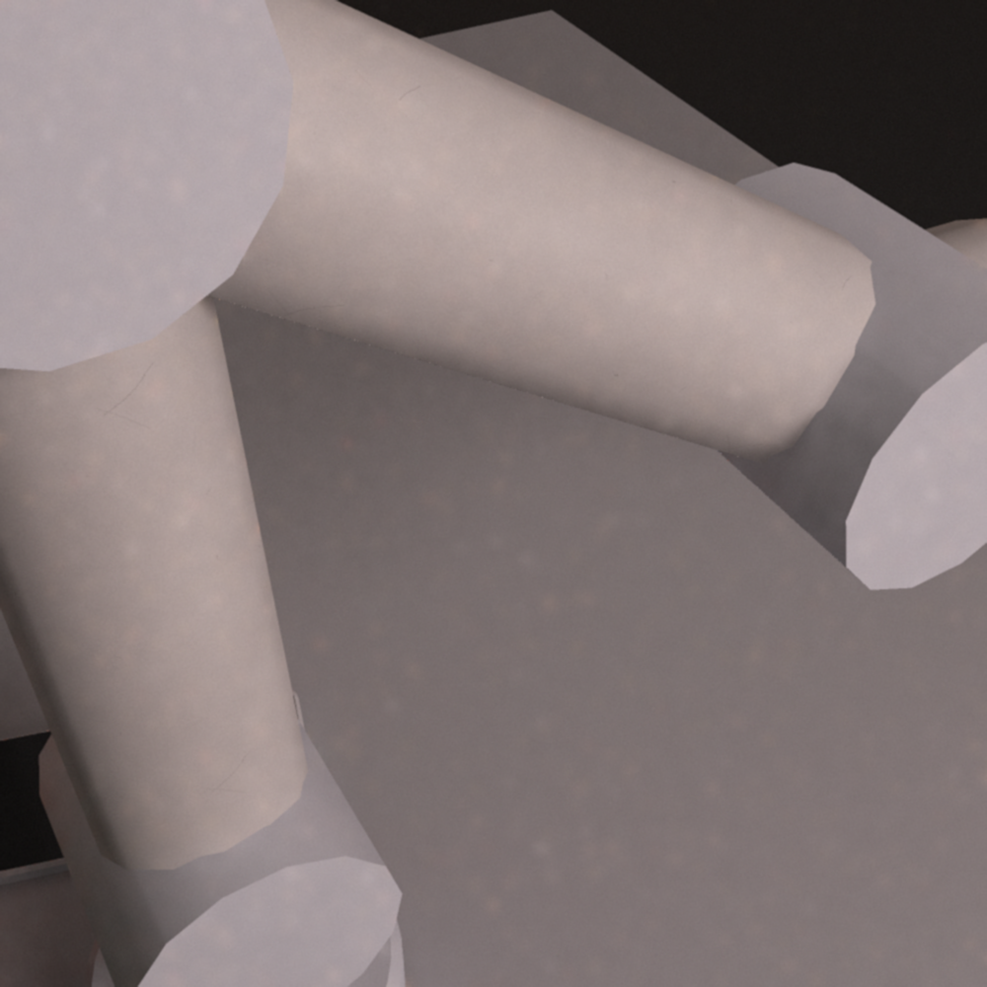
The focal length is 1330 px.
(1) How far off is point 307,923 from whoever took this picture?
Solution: 40.3 cm
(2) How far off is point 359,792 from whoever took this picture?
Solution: 58.2 cm
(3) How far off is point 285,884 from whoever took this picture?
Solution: 38.5 cm
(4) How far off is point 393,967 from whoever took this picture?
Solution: 48.4 cm
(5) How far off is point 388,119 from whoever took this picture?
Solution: 26.4 cm
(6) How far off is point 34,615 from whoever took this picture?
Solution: 31.4 cm
